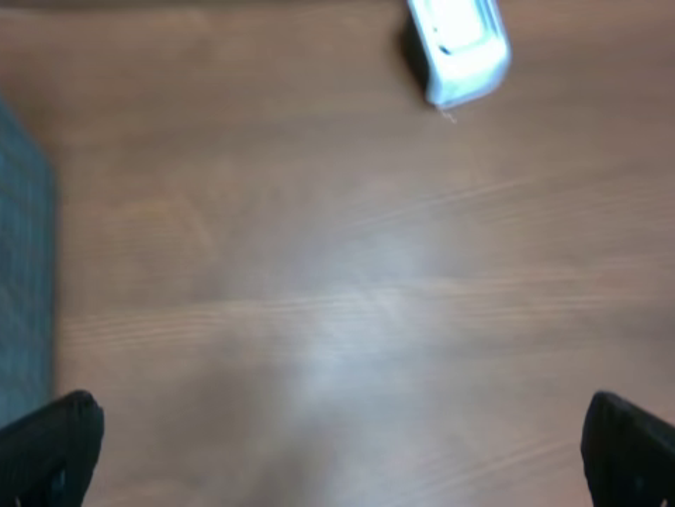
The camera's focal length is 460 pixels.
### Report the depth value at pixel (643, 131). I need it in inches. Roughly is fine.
22in

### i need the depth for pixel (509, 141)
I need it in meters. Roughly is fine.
0.55m

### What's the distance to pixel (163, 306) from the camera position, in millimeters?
463mm

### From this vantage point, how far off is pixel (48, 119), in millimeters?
507mm

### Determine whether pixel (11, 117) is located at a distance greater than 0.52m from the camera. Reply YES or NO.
NO

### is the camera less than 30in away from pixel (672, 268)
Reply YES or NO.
YES

